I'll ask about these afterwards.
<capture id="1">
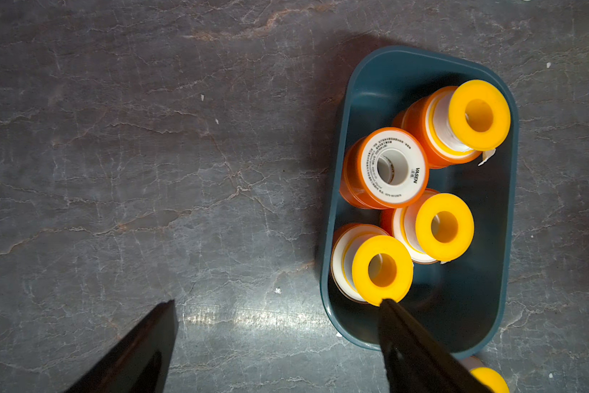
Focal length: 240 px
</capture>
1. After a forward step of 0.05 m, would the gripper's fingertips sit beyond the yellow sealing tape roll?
No.
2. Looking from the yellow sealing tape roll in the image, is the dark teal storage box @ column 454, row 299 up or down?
Down.
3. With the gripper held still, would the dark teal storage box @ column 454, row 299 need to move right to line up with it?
No.
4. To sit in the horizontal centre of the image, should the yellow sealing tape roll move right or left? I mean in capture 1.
Left.
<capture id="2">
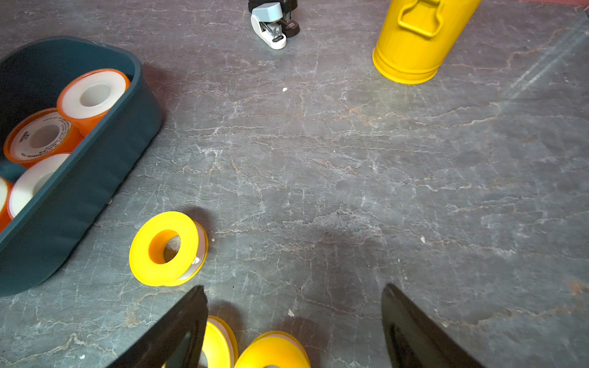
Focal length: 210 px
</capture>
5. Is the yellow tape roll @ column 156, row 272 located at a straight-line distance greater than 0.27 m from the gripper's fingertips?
No.
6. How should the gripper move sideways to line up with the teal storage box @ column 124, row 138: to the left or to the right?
Left.
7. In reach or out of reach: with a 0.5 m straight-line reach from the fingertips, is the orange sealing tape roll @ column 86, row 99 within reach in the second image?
Yes.
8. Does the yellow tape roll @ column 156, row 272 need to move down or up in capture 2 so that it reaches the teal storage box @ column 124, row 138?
Up.
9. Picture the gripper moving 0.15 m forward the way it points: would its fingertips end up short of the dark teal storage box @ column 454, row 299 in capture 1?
No.
